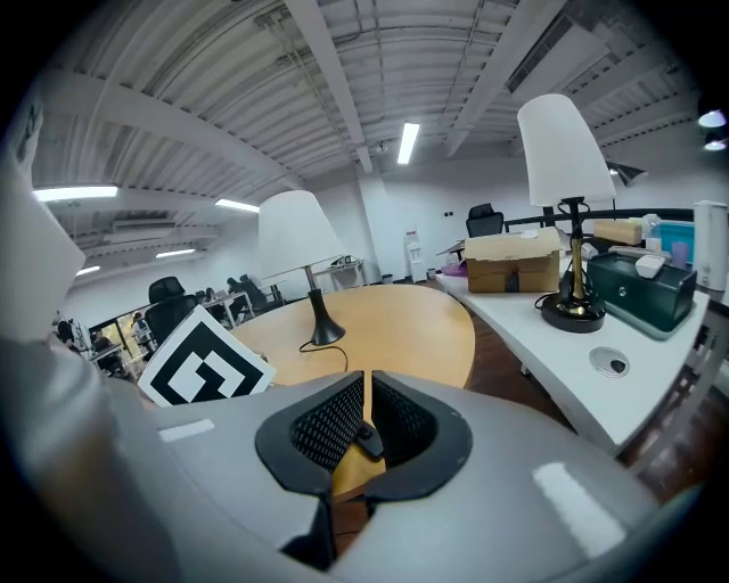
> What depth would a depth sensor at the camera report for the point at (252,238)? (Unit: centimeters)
421 cm
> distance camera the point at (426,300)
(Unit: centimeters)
56 cm
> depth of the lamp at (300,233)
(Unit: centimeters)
33 cm
